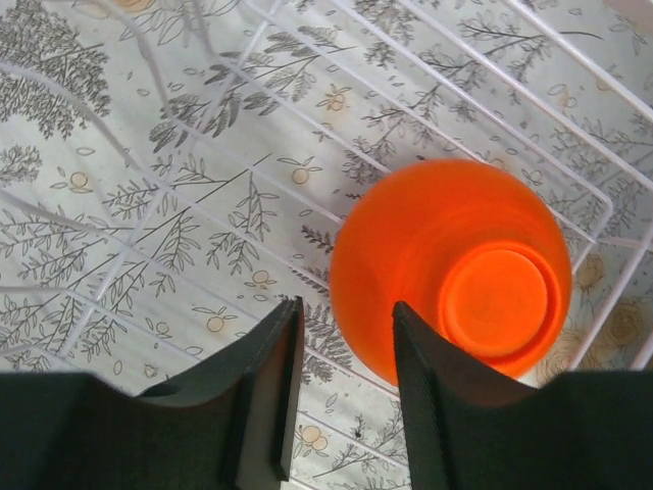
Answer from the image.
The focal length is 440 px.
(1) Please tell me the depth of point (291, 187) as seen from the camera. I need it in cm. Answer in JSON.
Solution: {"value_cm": 22.7}
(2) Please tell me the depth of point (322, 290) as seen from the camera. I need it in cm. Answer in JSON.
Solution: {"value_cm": 23.3}
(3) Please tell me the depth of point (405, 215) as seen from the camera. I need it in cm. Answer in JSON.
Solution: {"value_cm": 17.1}
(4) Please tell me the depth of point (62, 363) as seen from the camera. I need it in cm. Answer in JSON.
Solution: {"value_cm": 22.6}
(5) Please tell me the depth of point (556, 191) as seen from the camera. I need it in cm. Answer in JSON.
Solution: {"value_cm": 23.9}
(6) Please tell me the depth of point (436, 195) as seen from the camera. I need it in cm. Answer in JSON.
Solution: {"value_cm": 17.1}
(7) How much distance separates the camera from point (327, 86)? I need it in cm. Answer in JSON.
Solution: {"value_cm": 22.4}
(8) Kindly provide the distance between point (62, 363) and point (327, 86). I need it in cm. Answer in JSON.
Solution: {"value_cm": 19.4}
